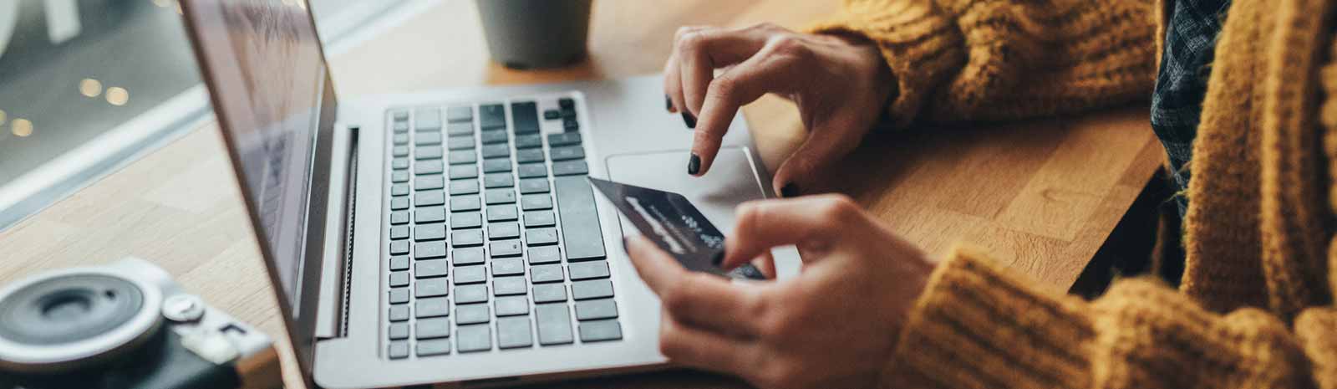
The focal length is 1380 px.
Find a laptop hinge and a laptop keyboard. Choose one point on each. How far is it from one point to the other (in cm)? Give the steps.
Laptop hinge: at (338, 236), depth ≈ 65.5 cm
Laptop keyboard: at (494, 232), depth ≈ 66.3 cm
Gap in the image plane ≈ 7.3 cm
Depth gap = 66.3 − 65.5 = 0.8 cm
Distance = √(gap in the image plane² + depth gap²) = √(7.3² + 0.8²) = 7.3 cm
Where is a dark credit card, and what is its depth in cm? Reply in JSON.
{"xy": [674, 226], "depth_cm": 64.7}
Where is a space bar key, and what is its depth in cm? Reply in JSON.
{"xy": [578, 218], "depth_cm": 67.4}
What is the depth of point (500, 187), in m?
0.71
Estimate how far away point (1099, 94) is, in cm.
78.6
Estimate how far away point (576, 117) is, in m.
0.78
